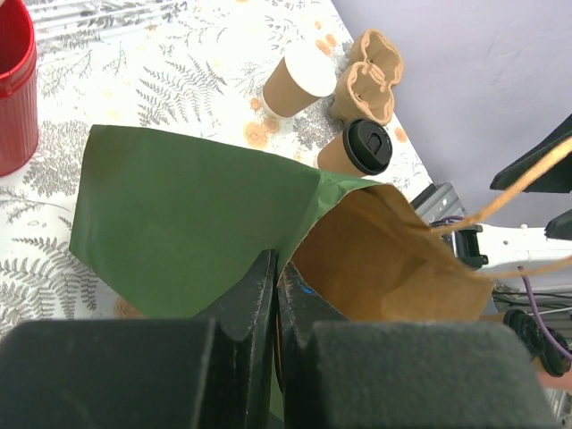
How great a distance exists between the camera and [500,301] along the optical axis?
2.533ft

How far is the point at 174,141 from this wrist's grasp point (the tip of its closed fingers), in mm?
90

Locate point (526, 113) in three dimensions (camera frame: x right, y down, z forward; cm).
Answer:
(44.6, -18.7, 62.4)

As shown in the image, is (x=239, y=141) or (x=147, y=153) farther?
(x=239, y=141)

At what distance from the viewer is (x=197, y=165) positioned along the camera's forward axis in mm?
176

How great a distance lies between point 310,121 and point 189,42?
0.22m

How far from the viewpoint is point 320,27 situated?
68.8 centimetres

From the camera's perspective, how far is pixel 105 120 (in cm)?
40.5

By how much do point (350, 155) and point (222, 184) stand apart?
359 mm

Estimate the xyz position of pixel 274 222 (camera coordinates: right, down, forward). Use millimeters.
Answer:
(-2, 2, 140)

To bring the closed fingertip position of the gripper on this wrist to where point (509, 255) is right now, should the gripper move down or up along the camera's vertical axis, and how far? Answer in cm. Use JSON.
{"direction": "down", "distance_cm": 3.3}

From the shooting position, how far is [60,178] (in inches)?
14.28

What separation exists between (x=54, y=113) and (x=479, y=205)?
2.577 ft

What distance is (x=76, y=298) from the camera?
1.120ft

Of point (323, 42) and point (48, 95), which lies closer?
point (48, 95)

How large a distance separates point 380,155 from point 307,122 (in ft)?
0.50

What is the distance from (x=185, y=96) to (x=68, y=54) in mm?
140

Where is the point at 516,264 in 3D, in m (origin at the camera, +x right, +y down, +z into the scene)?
(0.333, 0.065, 0.488)

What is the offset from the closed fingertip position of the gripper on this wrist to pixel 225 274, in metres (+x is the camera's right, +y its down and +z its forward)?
(-0.023, 0.008, 0.013)

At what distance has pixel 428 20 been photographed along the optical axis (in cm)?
66.6

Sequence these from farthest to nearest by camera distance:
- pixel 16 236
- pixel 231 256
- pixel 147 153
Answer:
1. pixel 16 236
2. pixel 147 153
3. pixel 231 256

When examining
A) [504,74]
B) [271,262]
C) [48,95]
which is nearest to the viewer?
[271,262]

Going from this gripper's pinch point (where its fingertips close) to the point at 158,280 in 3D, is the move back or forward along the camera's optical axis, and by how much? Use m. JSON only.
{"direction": "forward", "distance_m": 0.053}

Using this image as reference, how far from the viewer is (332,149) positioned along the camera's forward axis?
52.6 centimetres

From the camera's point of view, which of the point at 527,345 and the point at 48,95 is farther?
the point at 527,345

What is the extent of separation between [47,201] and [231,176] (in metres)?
0.29

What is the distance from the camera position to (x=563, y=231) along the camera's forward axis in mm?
207
